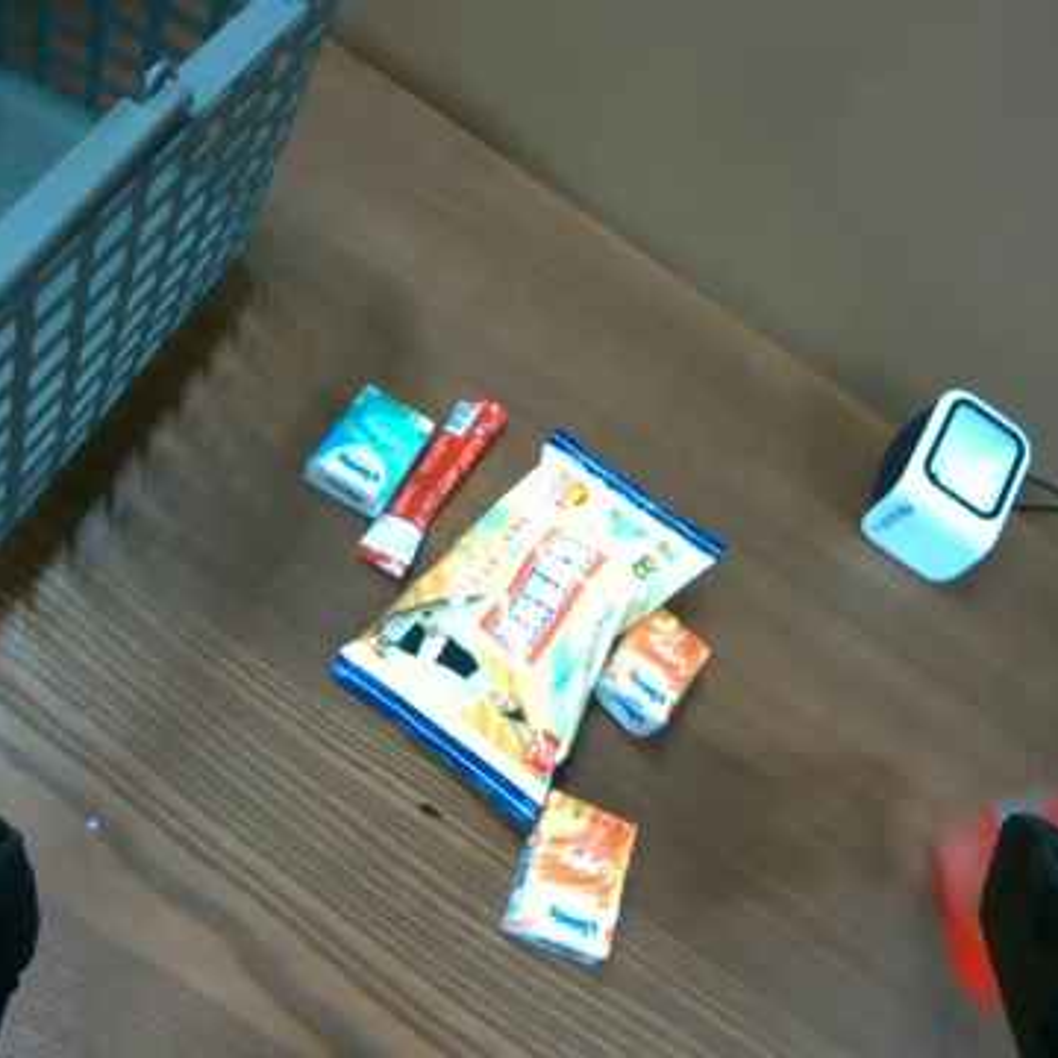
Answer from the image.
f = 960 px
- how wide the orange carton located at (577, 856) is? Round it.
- 2 inches
